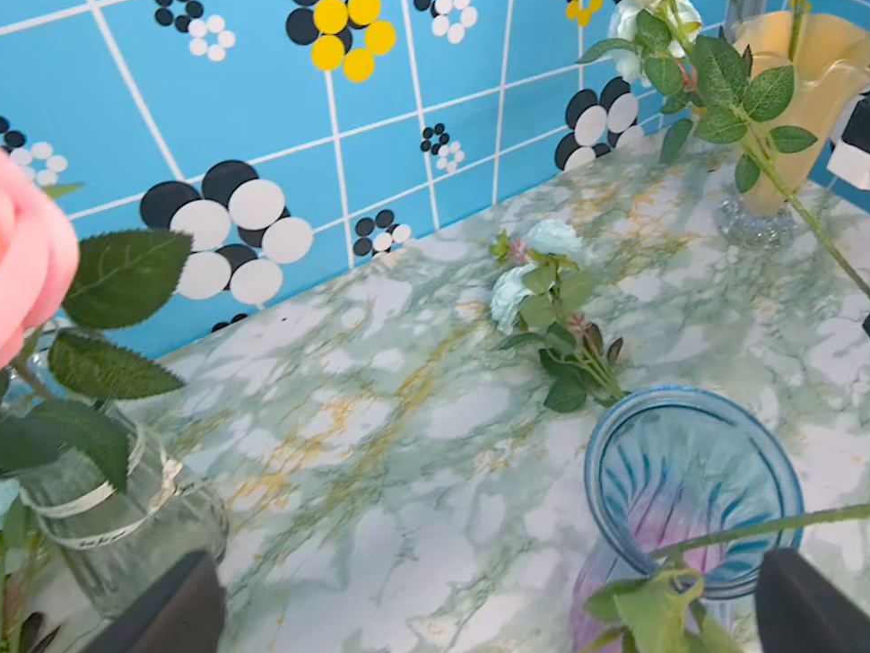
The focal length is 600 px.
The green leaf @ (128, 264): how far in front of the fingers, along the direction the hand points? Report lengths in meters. 0.114
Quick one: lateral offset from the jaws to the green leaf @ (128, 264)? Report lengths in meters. 0.117 left
